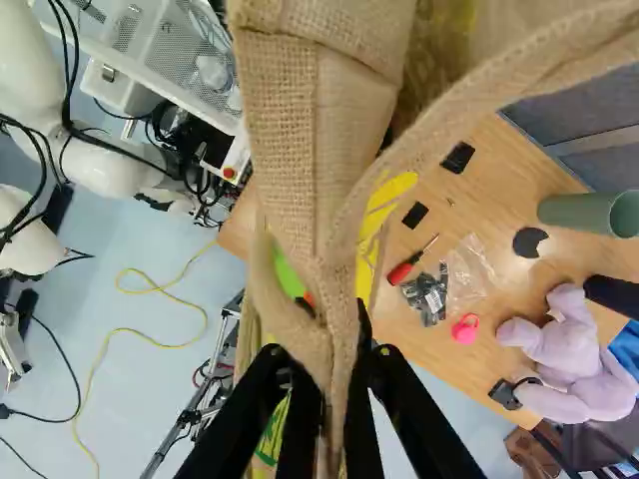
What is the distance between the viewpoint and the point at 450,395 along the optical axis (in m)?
1.463

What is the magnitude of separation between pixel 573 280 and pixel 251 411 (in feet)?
2.692

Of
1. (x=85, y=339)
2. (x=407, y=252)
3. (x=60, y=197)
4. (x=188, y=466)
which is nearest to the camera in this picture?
(x=188, y=466)

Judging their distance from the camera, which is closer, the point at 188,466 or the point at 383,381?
the point at 188,466

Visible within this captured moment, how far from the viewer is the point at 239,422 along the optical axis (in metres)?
0.092

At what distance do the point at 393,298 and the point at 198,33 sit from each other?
2.662 ft

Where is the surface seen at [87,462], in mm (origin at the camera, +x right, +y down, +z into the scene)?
(-1612, 1423, 1488)

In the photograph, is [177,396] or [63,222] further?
[177,396]

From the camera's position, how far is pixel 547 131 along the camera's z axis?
524 millimetres

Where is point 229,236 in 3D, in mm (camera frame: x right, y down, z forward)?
(-237, -32, 569)

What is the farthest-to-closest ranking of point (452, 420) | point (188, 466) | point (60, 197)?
point (452, 420)
point (60, 197)
point (188, 466)

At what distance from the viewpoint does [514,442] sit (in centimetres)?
148.4

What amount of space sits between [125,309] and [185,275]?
0.406m

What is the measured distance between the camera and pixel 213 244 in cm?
123.5

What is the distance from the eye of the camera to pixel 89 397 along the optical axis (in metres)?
1.395

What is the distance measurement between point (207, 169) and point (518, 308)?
0.936m

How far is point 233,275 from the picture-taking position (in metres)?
1.272

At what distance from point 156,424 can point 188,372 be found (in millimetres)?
445

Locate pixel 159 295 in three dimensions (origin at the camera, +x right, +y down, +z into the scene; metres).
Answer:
(-0.920, 0.253, 1.288)

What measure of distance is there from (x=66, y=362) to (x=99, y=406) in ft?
1.092

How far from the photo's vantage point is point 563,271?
1.938ft

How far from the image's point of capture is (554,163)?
540mm
